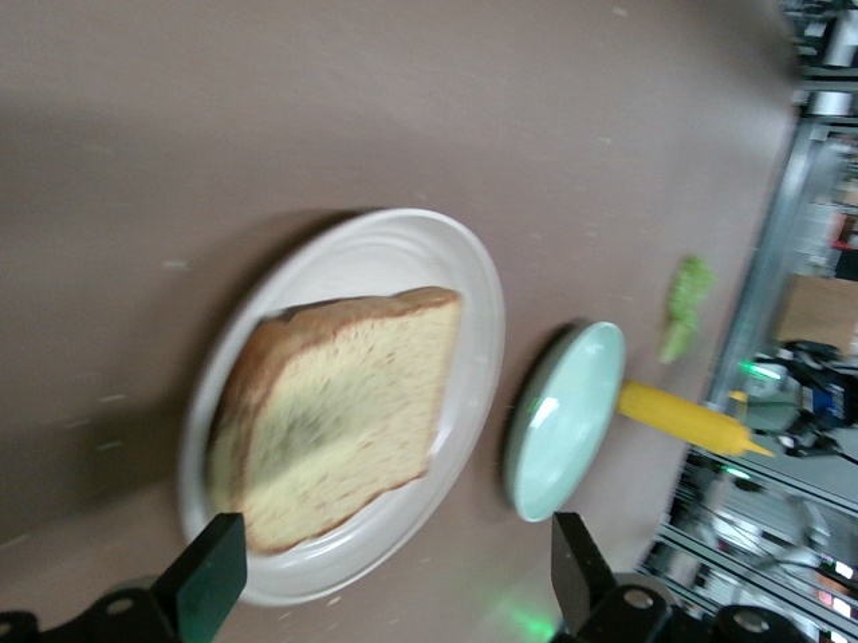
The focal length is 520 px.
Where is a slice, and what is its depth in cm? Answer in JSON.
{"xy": [326, 425], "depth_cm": 23.2}
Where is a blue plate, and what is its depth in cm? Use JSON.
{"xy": [561, 421], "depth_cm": 53.4}
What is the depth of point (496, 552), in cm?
51.8
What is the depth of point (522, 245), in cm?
37.1
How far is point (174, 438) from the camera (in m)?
0.203
